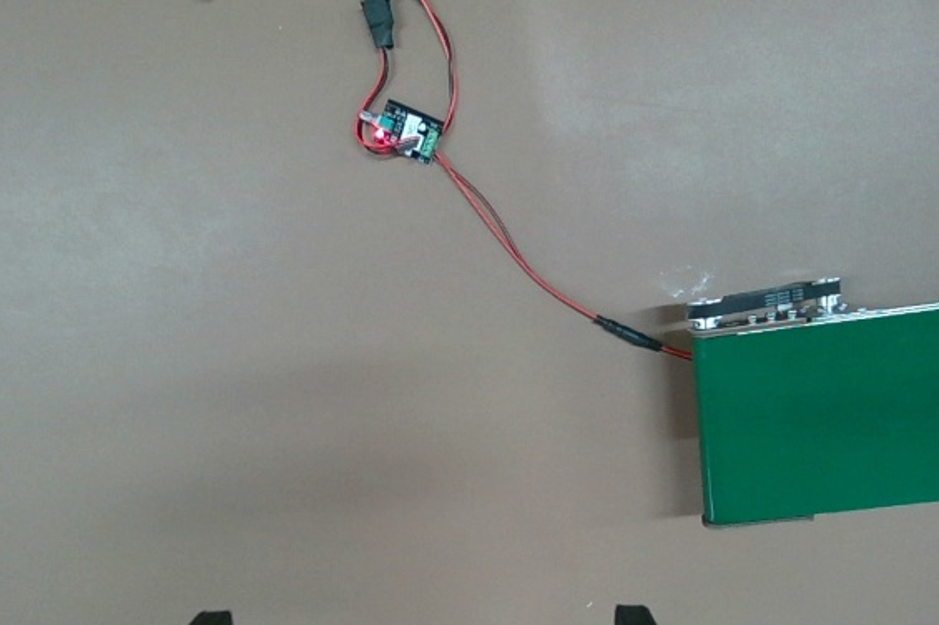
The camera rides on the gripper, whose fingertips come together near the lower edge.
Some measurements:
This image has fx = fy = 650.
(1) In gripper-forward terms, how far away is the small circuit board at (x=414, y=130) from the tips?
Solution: 372 mm
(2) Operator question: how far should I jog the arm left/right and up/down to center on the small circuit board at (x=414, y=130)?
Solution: left by 34 mm, then up by 230 mm
